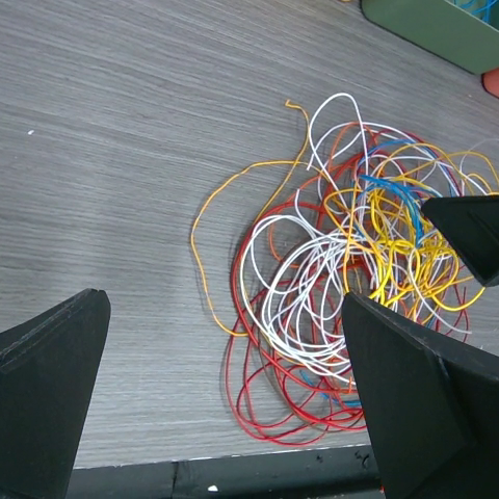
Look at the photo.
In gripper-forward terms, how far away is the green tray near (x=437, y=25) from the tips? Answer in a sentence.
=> Along the gripper's pointing direction, the green tray near (x=437, y=25) lies ahead of the fingertips by 31.0 cm.
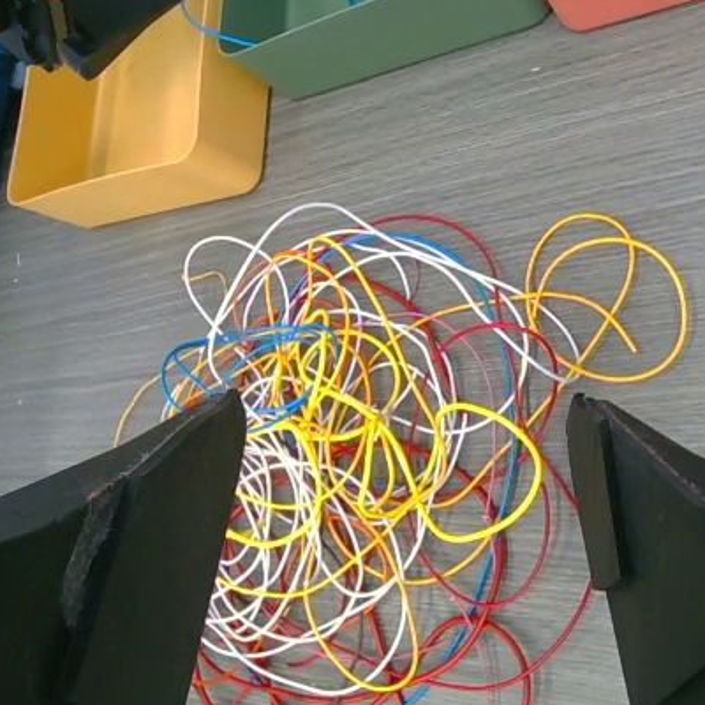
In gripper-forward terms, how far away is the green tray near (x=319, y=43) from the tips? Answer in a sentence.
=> Along the gripper's pointing direction, the green tray near (x=319, y=43) lies ahead of the fingertips by 27.5 cm.
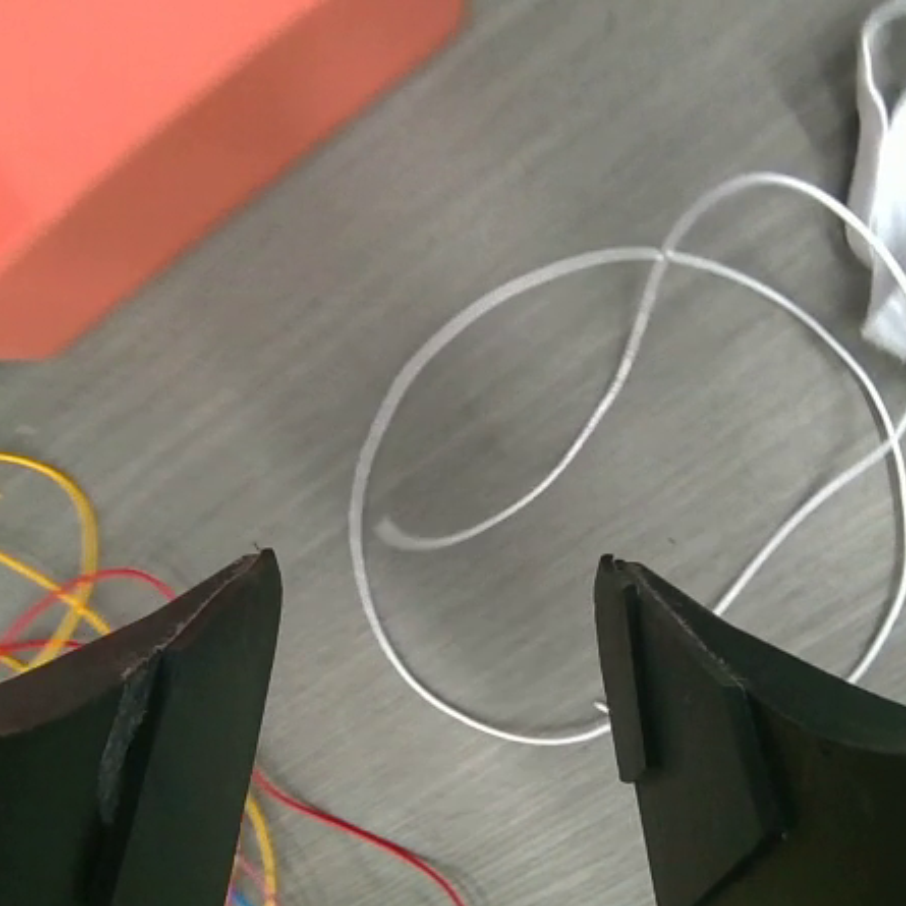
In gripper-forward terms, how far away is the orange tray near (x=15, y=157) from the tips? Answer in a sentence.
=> Along the gripper's pointing direction, the orange tray near (x=15, y=157) lies ahead of the fingertips by 15.8 cm.
